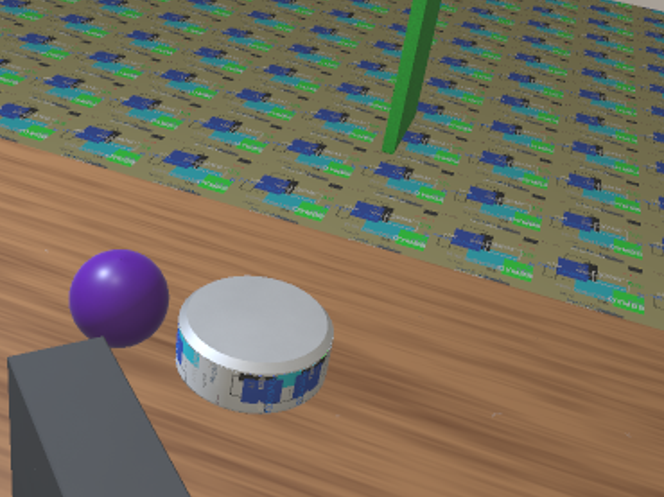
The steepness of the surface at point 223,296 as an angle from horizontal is 0 deg.
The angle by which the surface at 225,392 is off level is 90 deg.
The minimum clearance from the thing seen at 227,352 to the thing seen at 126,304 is 0.008m.
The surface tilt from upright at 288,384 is 0 deg.
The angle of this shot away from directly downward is 58 deg.
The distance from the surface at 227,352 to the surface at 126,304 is 0.060m.
